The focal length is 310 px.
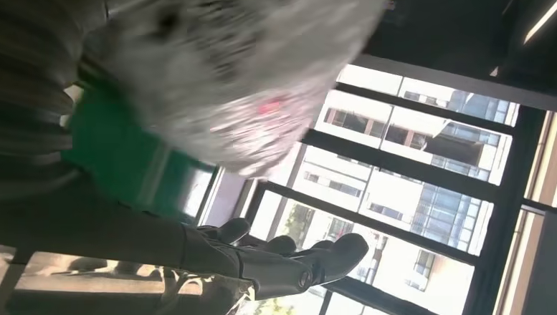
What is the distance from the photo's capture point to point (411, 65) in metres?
0.359

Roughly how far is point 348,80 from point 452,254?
1289 mm

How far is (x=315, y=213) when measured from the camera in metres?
2.017

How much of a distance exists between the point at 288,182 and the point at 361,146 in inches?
21.46

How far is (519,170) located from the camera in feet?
5.610

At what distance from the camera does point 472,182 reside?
5.842 ft

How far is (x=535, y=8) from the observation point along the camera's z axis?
1.079 feet

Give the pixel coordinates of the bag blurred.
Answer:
(246, 69)

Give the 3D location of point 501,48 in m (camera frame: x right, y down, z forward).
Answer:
(0.243, -0.119, 0.332)

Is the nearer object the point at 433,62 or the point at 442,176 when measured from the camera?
the point at 433,62

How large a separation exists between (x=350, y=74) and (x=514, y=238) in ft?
4.594

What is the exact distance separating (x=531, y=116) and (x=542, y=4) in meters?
1.861

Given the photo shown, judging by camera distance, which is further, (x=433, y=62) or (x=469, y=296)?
(x=469, y=296)

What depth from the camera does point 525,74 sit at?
0.323 meters

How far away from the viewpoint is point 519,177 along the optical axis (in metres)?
1.701

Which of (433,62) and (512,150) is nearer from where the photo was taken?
(433,62)

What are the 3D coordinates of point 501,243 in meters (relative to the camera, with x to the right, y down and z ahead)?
(1.224, 0.474, 1.645)

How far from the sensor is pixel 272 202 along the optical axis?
6.935ft
